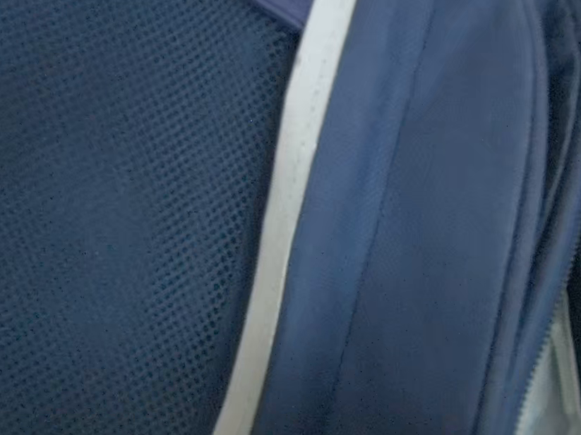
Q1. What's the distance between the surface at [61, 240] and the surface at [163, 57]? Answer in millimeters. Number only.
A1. 43

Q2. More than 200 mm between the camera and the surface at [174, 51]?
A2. no

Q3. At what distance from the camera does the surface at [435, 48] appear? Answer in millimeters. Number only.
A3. 101

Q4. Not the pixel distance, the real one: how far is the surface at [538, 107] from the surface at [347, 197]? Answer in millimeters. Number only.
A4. 44

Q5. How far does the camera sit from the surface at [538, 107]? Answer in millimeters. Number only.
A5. 94

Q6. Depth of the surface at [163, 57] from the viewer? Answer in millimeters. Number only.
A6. 107

